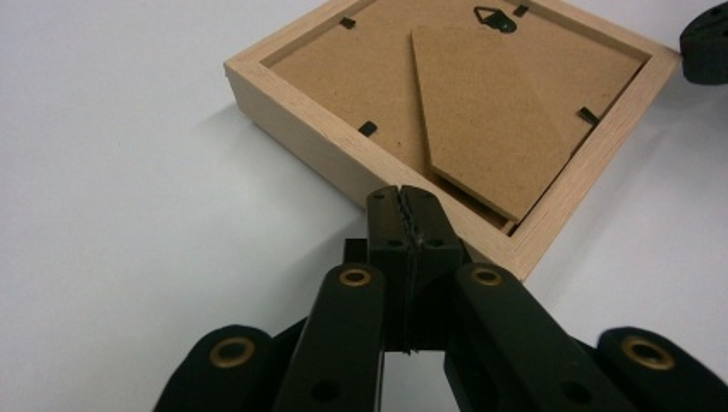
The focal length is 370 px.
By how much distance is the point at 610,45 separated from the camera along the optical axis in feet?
0.462

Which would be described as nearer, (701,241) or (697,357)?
(697,357)

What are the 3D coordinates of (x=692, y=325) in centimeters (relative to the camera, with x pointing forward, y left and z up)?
(11.7, -10.4, -3.8)

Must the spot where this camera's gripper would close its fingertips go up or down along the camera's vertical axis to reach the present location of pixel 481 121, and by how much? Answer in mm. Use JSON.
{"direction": "up", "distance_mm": 33}

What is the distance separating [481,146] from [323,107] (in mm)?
49

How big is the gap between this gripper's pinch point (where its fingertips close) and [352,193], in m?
0.019

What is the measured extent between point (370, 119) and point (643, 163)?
0.385 ft

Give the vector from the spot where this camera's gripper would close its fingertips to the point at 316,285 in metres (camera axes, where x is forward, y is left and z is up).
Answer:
(0.008, 0.025, -0.019)

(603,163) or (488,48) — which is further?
(488,48)

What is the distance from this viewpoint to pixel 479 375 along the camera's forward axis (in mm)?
61

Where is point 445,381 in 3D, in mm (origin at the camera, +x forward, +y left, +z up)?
(108, -24, -51)

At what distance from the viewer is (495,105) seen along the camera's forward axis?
116 millimetres

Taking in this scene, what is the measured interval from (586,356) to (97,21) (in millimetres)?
251

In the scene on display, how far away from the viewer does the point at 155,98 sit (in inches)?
6.51

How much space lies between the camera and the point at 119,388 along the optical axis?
0.346 feet

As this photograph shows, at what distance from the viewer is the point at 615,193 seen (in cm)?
14.2

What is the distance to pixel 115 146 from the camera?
0.151 metres

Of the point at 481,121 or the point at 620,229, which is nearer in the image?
the point at 481,121

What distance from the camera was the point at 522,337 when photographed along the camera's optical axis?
0.177 ft

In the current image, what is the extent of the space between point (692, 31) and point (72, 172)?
238 millimetres

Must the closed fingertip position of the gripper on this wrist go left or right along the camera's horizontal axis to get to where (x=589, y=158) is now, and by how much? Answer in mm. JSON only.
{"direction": "right", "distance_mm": 54}

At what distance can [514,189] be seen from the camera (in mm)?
98

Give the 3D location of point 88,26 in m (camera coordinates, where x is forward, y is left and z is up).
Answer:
(0.191, 0.143, 0.093)

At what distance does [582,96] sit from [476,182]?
59 mm

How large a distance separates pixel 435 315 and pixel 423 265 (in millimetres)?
10
